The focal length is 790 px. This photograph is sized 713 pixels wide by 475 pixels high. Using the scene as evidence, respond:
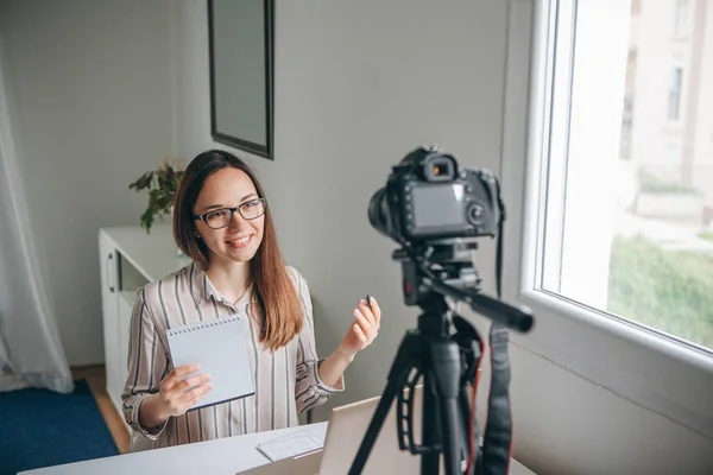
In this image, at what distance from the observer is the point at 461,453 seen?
1.08m

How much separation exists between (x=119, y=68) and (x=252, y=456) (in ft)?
9.19

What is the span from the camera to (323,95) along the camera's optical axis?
7.38 ft

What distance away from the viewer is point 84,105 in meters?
3.77

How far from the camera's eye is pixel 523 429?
5.00ft

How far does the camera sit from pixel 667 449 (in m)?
1.20

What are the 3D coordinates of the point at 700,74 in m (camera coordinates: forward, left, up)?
(1.22, -0.54, 0.25)

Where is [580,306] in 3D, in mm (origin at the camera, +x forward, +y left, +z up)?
(1396, -398, -123)

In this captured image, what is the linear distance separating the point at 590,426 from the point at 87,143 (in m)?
3.09

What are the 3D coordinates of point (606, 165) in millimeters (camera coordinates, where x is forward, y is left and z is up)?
(1446, -460, 132)

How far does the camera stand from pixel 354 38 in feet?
6.79

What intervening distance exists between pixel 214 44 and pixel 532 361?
2.21 m

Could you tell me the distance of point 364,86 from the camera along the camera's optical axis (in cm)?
204

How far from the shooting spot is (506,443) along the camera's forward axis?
1089mm

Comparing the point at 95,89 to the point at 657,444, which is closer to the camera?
the point at 657,444

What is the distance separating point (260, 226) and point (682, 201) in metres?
0.80

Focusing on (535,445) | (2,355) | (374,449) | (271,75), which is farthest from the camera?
(2,355)

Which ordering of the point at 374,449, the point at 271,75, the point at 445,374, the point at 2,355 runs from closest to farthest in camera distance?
the point at 445,374 < the point at 374,449 < the point at 271,75 < the point at 2,355

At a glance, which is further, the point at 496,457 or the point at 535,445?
the point at 535,445

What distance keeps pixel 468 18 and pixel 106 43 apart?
2.63 m

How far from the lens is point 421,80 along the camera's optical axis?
1.79m

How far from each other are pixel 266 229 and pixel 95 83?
98.2 inches

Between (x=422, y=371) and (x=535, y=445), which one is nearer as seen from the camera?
(x=422, y=371)
